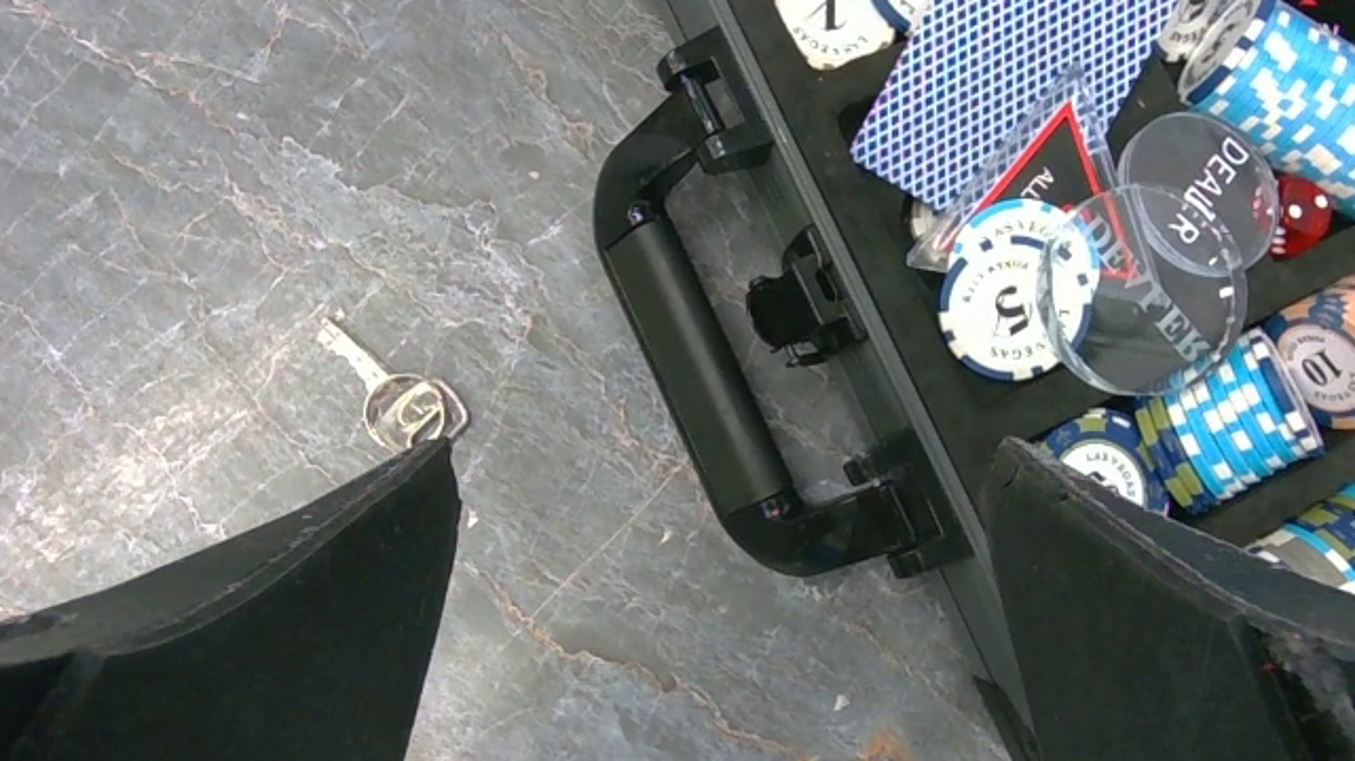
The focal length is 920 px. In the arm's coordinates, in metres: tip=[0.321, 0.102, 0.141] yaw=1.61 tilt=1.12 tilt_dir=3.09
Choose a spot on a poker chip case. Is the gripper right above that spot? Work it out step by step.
Poker chip case: pixel (755, 119)
Spot straight below the gripper: (644, 505)
Offset right in the image ≈ 0.022 m
Offset up in the image ≈ 0.099 m
Image right, in the arm's axes = (cos(yaw), sin(yaw)) = (cos(1.61), sin(1.61)) = (-0.039, 0.999)
Image up, in the arm's axes = (-sin(yaw), cos(yaw)) = (-0.999, -0.039)
Move = offset right × image right + offset up × image up = 0.022 × (-0.039, 0.999) + 0.099 × (-0.999, -0.039) = (-0.100, 0.018) m
New position = tip + move = (0.321, 0.102) + (-0.100, 0.018) = (0.221, 0.120) m
Length of the move = √((-0.100)² + 0.018²) = 0.102 m
Lined up (within 0.02 m)? 0.102 ≥ 0.02, so no
